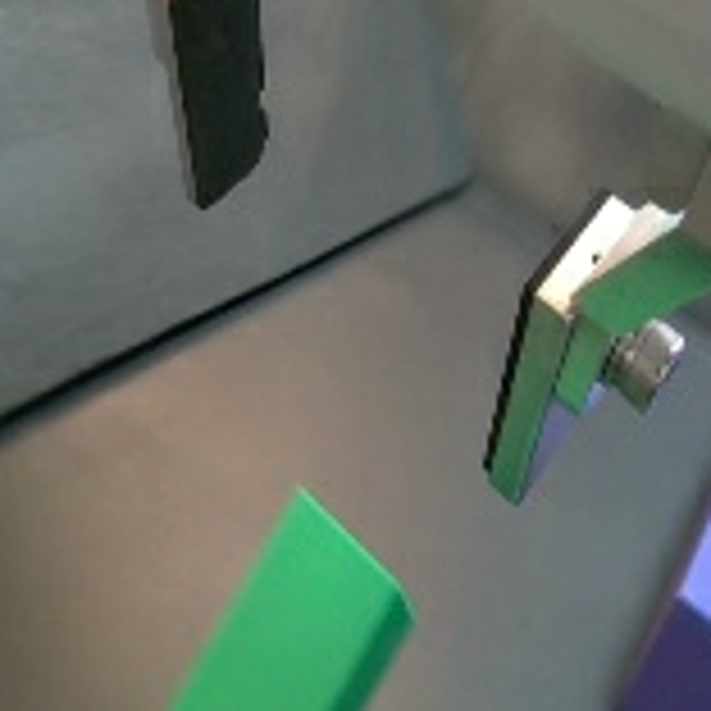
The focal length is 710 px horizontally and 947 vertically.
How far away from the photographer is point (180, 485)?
290 mm

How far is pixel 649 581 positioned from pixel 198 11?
277 mm

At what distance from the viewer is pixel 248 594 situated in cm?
15.8

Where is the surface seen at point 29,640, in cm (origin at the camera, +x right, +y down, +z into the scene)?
(-10.8, 7.1, 22.5)

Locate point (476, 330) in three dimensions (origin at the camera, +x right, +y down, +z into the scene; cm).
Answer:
(7.2, -1.0, 43.5)

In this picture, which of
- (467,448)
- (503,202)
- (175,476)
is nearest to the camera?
(175,476)

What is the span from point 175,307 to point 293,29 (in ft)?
0.59

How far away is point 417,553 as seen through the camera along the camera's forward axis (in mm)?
299

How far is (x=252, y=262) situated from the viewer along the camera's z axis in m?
0.39

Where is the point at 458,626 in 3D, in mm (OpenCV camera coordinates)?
(41, 81, 278)

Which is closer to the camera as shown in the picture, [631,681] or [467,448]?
[631,681]

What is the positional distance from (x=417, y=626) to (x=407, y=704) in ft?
0.10

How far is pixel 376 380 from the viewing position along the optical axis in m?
0.38

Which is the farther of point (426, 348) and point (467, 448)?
point (426, 348)

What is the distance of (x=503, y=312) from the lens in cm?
46.0

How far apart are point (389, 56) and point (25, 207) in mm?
302

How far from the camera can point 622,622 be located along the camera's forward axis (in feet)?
0.99

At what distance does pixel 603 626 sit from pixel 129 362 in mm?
231

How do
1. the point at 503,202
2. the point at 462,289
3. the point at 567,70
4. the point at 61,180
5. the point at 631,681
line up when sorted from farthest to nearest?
the point at 503,202 > the point at 567,70 > the point at 462,289 > the point at 61,180 > the point at 631,681

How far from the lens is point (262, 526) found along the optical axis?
28.7cm

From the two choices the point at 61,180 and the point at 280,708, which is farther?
the point at 61,180

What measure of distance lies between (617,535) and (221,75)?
26.5cm

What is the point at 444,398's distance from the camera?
1.245 feet
